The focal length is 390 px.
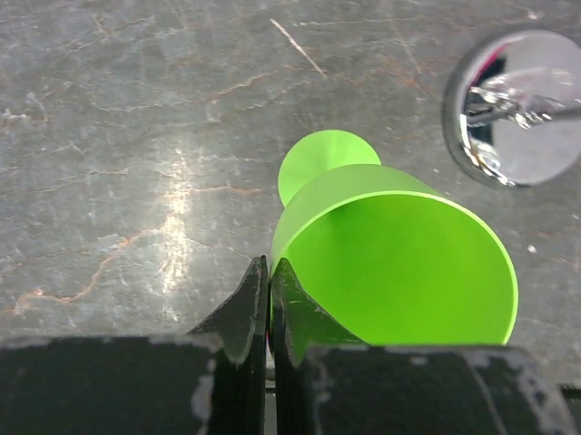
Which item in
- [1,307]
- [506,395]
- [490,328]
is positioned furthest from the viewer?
[1,307]

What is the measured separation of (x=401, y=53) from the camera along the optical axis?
0.362 metres

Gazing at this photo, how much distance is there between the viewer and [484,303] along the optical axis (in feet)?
0.457

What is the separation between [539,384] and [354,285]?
164 mm

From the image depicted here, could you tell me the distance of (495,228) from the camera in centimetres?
40.4

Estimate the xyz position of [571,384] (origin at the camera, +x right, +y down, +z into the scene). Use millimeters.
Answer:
(315, 188, 448)

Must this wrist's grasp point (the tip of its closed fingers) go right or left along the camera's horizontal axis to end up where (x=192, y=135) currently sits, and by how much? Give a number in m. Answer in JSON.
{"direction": "left", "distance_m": 0.081}

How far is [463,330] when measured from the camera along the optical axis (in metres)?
0.144

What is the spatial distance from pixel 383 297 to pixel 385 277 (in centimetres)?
1.1

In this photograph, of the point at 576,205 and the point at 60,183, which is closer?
the point at 60,183

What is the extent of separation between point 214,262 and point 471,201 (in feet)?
0.854

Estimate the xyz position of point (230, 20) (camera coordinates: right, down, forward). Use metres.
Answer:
(-0.053, -0.172, 0.340)

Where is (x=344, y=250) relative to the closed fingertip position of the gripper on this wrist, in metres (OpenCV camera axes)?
(0.036, -0.001, 0.063)

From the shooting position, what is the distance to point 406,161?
1.246ft

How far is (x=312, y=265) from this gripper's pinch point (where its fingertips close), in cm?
5.5

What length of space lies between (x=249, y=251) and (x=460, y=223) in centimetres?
25.7

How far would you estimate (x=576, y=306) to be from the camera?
1.410 feet

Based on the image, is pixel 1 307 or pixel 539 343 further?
pixel 539 343

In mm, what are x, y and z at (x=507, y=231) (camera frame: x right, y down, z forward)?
(221, 14, 405)

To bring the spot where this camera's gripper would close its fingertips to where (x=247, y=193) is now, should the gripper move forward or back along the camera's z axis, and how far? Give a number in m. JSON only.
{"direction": "forward", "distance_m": 0.219}

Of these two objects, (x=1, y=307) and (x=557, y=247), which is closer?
(x=1, y=307)

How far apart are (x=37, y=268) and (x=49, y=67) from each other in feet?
0.597

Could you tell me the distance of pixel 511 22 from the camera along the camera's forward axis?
36.8 centimetres

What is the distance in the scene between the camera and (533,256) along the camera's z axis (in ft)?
1.356

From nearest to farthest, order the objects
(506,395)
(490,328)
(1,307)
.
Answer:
(506,395), (490,328), (1,307)

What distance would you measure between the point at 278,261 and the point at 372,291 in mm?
77

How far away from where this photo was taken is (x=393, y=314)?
0.173 meters
